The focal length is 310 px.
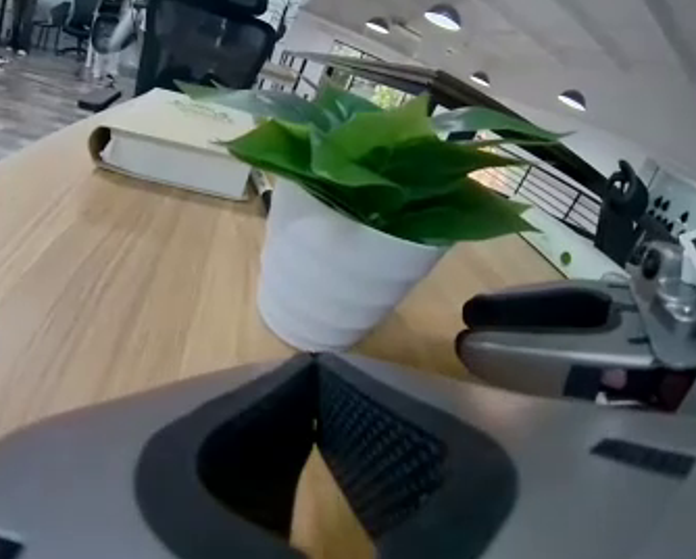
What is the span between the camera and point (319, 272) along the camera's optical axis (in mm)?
154

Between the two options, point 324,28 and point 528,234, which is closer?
point 528,234

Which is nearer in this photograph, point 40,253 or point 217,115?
point 40,253

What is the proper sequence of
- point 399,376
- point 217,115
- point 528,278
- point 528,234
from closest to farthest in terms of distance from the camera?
point 399,376
point 217,115
point 528,278
point 528,234

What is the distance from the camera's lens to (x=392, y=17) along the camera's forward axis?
5.42 metres

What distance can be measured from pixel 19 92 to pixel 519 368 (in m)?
3.50

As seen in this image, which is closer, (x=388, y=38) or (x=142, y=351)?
(x=142, y=351)

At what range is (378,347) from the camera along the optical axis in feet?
0.74

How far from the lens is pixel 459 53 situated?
19.770 feet

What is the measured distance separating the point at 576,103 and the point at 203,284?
20.501 ft

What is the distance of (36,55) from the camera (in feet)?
7.33

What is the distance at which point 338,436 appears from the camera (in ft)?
0.31

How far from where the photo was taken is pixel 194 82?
919 millimetres

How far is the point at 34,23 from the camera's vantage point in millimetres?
2129

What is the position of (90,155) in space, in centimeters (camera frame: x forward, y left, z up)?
(20.9, 23.0, 10.0)

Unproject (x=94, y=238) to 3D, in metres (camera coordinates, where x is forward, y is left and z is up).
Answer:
(0.171, 0.169, 0.019)

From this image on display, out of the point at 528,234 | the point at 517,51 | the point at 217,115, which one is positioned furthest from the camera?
the point at 517,51

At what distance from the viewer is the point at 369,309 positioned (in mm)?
171

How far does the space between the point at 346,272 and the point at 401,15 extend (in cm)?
779.8

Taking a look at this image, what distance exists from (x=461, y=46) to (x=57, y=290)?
322.36 inches

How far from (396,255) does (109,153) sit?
0.26m

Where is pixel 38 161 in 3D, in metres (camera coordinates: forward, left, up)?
(0.185, 0.274, 0.089)

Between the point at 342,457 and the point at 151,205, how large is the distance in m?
0.24
